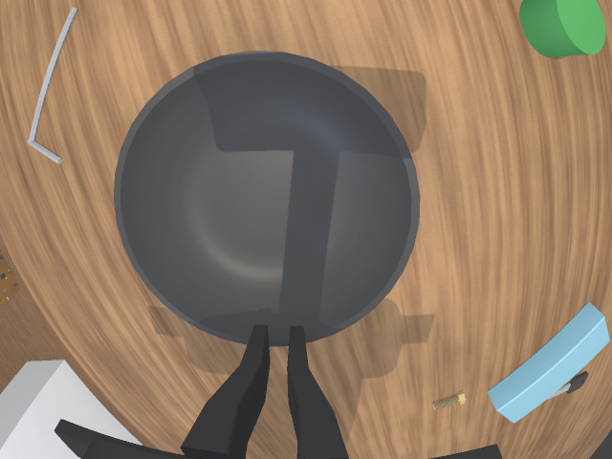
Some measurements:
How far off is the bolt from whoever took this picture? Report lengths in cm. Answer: ~16.8cm.
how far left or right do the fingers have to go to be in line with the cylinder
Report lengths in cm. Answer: 10.6cm right.
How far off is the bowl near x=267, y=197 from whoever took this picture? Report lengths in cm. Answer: ~12.0cm.
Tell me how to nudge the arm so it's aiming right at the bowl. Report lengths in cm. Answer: 0.5cm left, 5.4cm up.
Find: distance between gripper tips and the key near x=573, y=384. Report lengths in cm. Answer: ~26.4cm.
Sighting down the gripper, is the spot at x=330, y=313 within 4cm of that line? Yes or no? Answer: Yes.
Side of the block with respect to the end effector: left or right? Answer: Right.
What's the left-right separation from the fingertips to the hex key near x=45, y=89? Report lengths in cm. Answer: 11.4cm left.
